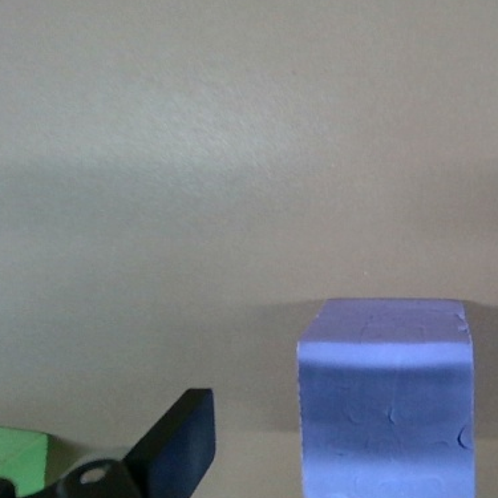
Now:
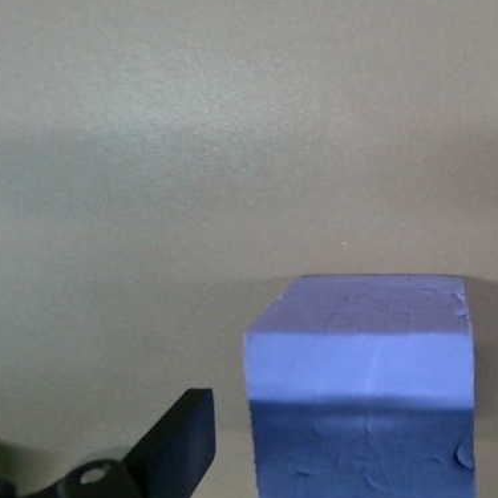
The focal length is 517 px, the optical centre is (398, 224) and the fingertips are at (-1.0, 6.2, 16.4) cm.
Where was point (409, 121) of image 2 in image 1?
[419, 158]
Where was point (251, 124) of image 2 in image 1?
[278, 160]
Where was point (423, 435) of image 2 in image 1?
[434, 422]
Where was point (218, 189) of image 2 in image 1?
[251, 219]
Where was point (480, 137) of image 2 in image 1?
[481, 173]
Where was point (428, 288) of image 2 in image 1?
[435, 310]
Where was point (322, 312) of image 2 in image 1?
[354, 327]
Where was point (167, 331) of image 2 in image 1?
[215, 345]
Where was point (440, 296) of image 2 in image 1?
[445, 316]
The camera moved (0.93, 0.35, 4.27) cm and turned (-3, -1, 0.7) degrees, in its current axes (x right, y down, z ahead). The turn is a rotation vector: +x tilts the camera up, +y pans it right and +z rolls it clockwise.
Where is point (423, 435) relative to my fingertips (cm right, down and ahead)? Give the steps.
Same point in image 1: (434, 422)
Lens distortion: small
Corrected for the turn = (434, 422) rotated by (3, 1, -0.7) degrees = (445, 391)
Shift in y = 391 − 435 = -44 px
Pixels from centre = 391 − 224 = 167 px
Depth = (focal length × move down − pixels from centre × move ahead) / shift = (517 × 0.35 − 167 × 4.27) / (-44) = (180.95 − 713.09) / (-44) = -532.14 / (-44) = 12.1 cm
Right of the camera = (x − centre x) × depth / focal length = (423 − 398) × 12.1 / 517 = 0.6 cm
Down from the camera = (y − centre y) × depth / focal length = (435 − 224) × 12.1 / 517 = 4.9 cm
Offset = (right, down, depth) − fingertips = (0.6, 4.9, 12.1) − (-1.0, 6.2, 16.4) = (1.6, -1.3, -4.3) cm
Between the fingers? maybe
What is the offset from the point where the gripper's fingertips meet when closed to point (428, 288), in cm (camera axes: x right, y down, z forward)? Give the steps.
Same point in image 1: (435, 310)
Lens distortion: small
Corrected for the turn = (435, 310) rotated by (3, 1, -0.7) degrees = (445, 282)
Shift in x = 445 − 428 = 17 px
Pixels from centre = 445 − 398 = 47 px
Depth = (focal length × move right − pixels from centre × move ahead) / shift = (517 × 0.93 − 47 × 4.27) / 17 = (480.81 − 200.69) / 17 = 280.12 / 17 = 16.5 cm
Right of the camera = (x − centre x) × depth / focal length = (428 − 398) × 16.5 / 517 = 1.0 cm
Down from the camera = (y − centre y) × depth / focal length = (288 − 224) × 16.5 / 517 = 2.0 cm
Offset = (right, down, depth) − fingertips = (1.0, 2.0, 16.5) − (-1.0, 6.2, 16.4) = (2.0, -4.2, 0.1) cm
Between the fingers? no
